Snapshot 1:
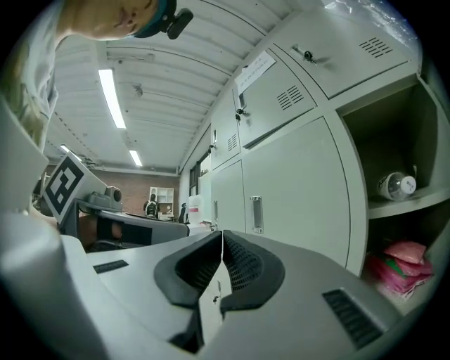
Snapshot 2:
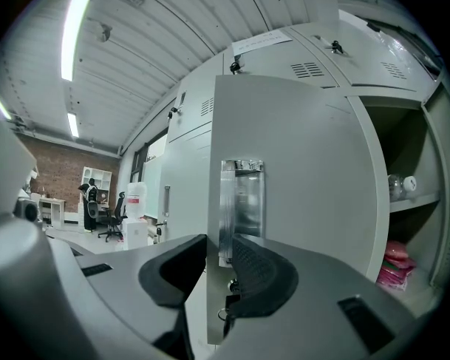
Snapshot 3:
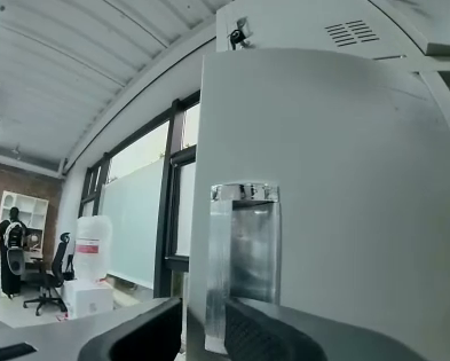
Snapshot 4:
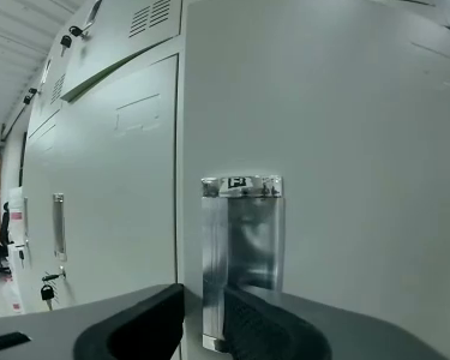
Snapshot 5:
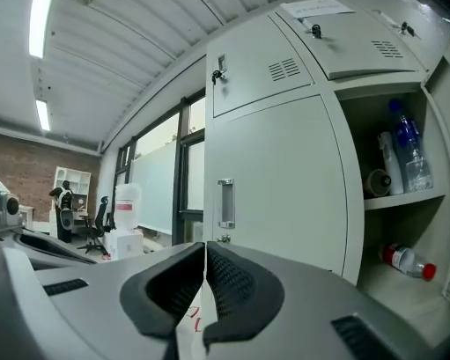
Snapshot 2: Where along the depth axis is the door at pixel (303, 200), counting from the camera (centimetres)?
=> about 11.1 cm
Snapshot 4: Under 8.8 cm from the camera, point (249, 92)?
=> no
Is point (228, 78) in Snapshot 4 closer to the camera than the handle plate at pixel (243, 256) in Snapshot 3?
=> no
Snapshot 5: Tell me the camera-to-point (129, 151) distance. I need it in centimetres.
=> about 251.0 cm
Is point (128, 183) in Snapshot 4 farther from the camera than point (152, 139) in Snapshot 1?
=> no
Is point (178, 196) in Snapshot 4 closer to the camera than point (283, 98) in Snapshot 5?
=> yes
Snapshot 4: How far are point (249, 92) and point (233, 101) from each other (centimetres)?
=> about 1.3 cm
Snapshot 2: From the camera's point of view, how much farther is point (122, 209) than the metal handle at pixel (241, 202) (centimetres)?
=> about 236.9 cm
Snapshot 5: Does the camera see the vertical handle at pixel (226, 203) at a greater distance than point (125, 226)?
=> no
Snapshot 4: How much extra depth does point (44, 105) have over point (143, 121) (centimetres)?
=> about 14.5 cm
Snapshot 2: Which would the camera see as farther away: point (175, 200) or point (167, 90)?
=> point (167, 90)
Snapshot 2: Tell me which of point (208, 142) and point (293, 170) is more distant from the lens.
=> point (208, 142)
